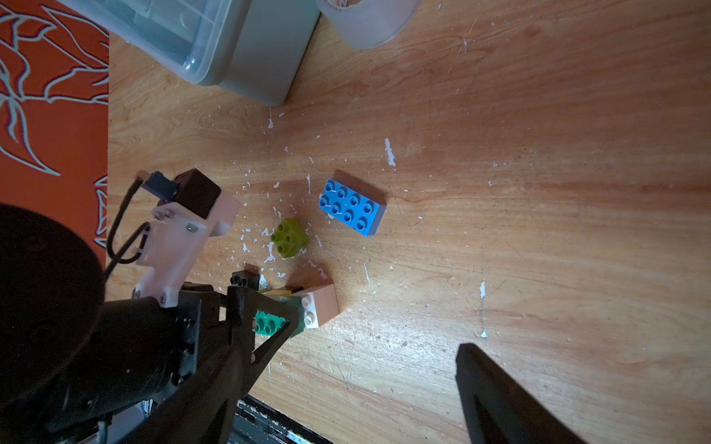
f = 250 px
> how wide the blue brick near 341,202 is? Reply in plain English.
About 30 mm across.
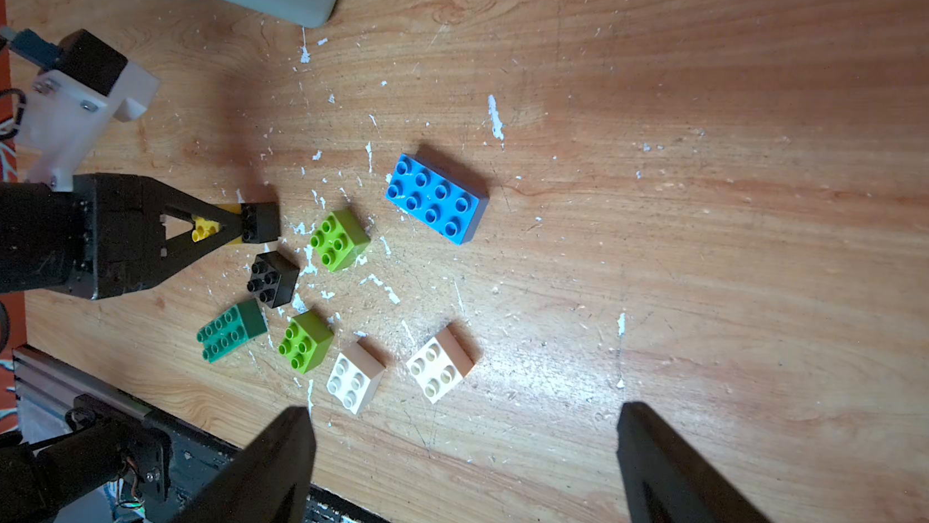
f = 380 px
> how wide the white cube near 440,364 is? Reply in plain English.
About 37 mm across.
